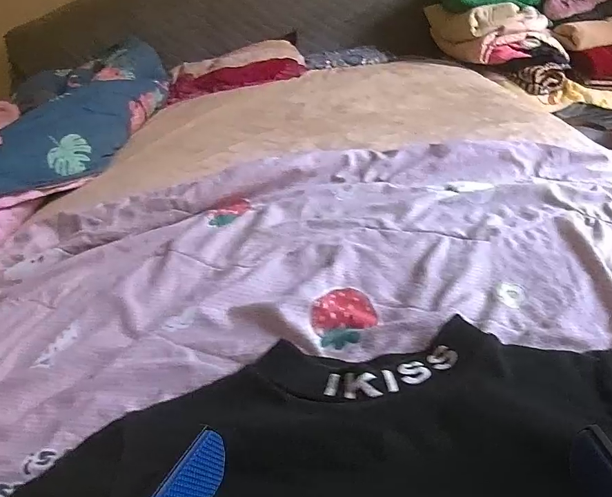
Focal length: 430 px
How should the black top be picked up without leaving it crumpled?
Grip the fabric gently at both shoulders and lift evenly so it stays flat.

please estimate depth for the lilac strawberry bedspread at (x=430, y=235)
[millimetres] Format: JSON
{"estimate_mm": 430}

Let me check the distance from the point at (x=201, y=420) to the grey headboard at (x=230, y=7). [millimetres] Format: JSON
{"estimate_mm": 1840}

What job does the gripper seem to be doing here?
Probably folding clothes

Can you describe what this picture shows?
A black high-necked top lies on a bed with a lilac strawberry-print cover, with bunched bedding and a pile of folded fabrics further back.

